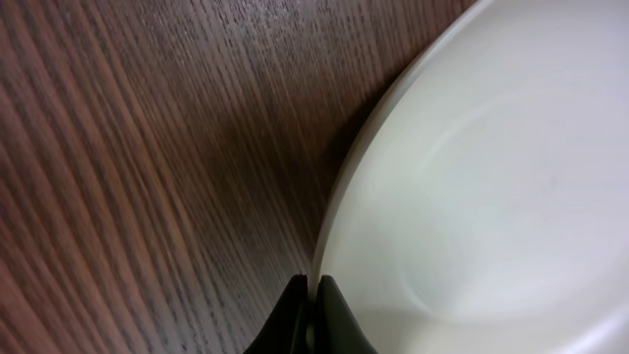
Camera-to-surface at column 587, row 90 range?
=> 13 cm.
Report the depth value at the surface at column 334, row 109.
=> 12 cm.
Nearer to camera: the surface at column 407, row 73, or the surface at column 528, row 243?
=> The surface at column 407, row 73.
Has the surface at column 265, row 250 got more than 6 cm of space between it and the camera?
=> Yes.
